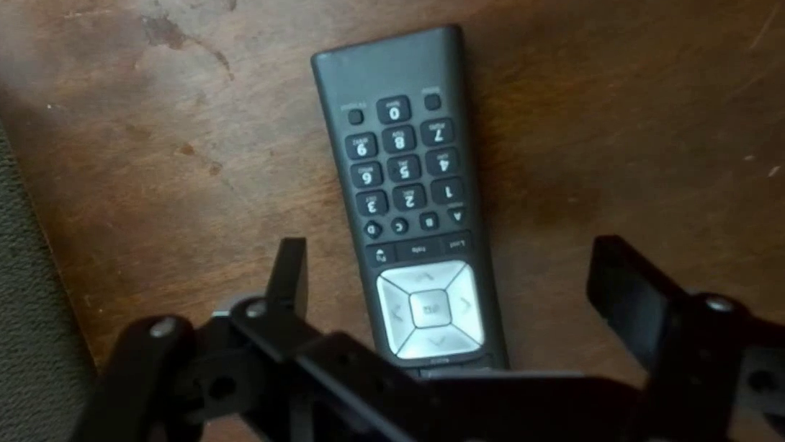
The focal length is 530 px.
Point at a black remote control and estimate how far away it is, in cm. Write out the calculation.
Pixel: (388, 80)
Edges: (348, 214), (478, 196)
Size in pixels = √((478 - 348)² + (214 - 196)²) = 131 px
True size ≈ 4.5 cm
Distance = focal length × true size / size in pixels = 530 × 4.5 / 131 = 18.2 cm
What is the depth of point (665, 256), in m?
0.194
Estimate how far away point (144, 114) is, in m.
0.216
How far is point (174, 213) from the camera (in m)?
0.223
